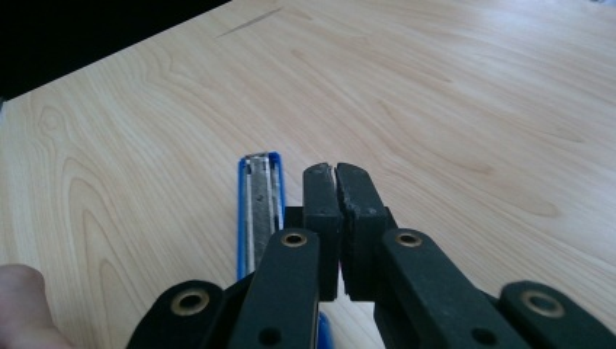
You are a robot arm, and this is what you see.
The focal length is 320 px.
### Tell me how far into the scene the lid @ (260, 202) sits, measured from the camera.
Approximately 6.4 inches

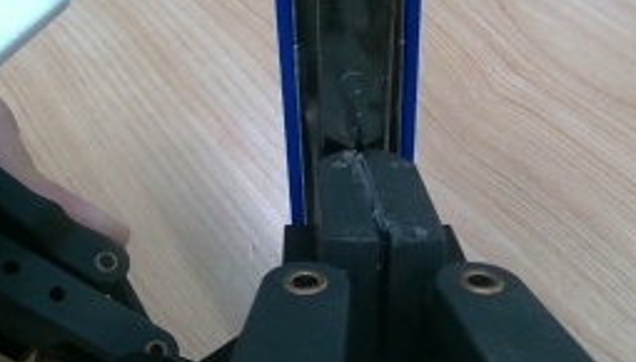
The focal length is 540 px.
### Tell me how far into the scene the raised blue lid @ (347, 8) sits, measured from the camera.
Approximately 3.8 inches

